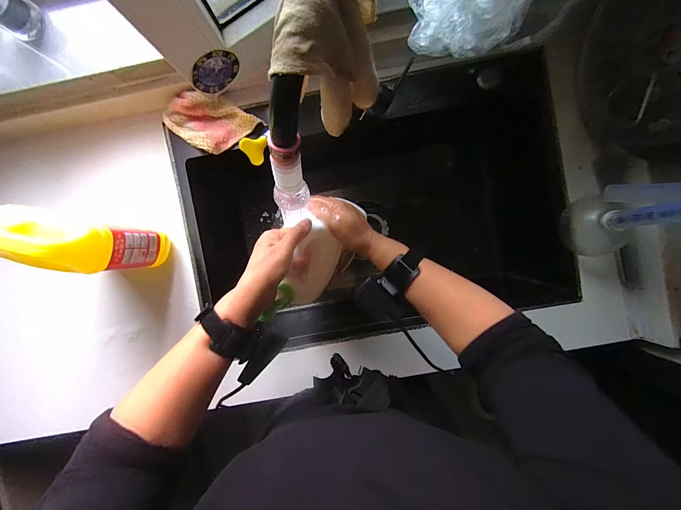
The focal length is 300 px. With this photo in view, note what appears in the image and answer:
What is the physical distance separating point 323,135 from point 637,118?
52.1 cm

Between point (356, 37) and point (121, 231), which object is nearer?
point (356, 37)

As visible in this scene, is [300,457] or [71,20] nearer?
[300,457]

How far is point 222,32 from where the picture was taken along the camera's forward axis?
366 mm

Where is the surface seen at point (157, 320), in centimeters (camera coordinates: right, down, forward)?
(-34.7, 12.4, 56.1)

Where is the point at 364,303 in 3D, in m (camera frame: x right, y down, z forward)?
(0.054, 0.111, 0.686)

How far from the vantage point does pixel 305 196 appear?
1.162 feet

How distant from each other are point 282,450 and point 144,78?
21.81 inches

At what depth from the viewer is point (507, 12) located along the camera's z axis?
0.31 metres

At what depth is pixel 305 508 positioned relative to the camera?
0.681 ft

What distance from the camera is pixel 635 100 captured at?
1.386 feet

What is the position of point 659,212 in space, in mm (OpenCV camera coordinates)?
(362, -49, 337)

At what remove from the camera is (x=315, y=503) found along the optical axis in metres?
0.21

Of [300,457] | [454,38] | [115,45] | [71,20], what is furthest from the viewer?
[115,45]

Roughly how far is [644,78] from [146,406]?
28.83 inches

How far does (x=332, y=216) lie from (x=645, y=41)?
0.49 metres

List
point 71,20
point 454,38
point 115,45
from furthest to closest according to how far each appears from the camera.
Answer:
point 115,45 → point 71,20 → point 454,38

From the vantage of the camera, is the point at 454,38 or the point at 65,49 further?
the point at 65,49

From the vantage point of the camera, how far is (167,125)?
51.3 centimetres

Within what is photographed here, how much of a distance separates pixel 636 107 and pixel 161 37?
62.0 centimetres

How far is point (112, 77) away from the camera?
0.46 m

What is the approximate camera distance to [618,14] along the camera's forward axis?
1.412 feet

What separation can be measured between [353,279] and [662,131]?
58.1cm
